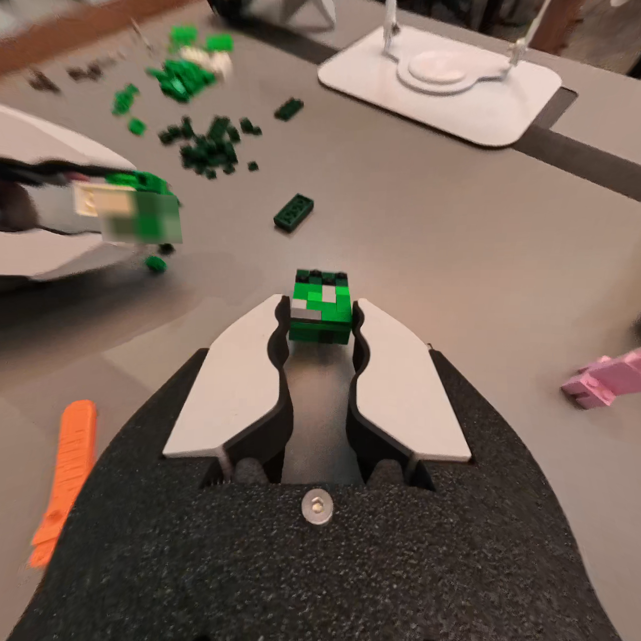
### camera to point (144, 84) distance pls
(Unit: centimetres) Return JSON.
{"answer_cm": 30.6}

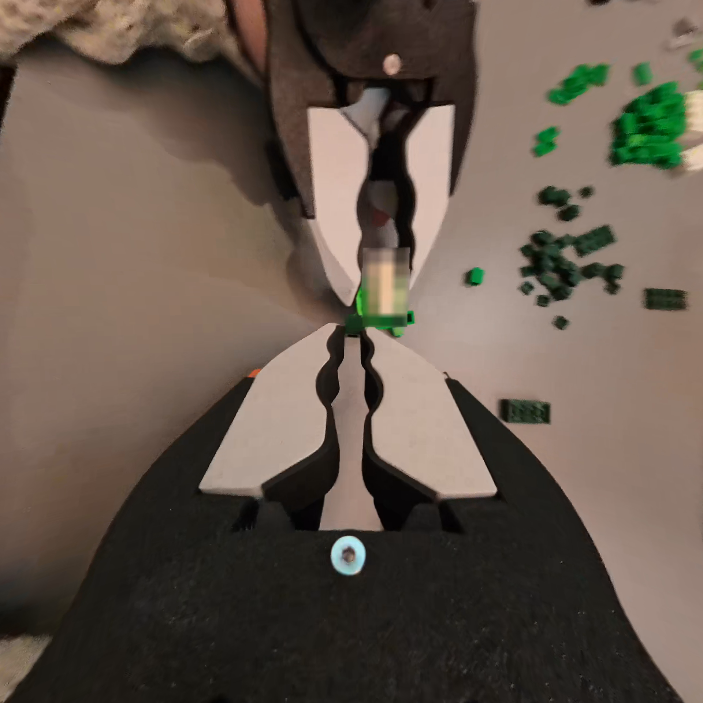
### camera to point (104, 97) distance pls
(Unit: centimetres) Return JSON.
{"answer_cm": 19.2}

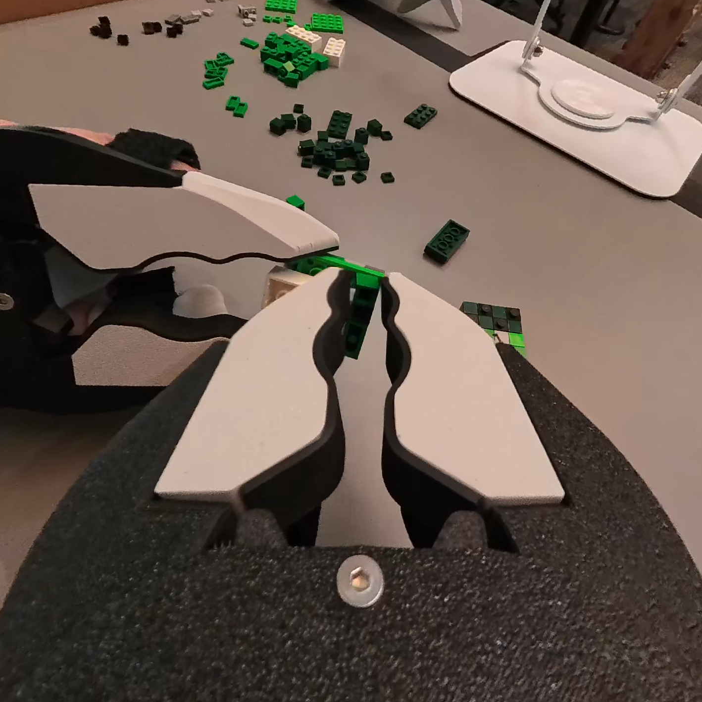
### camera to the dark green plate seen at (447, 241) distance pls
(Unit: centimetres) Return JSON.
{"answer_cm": 25.0}

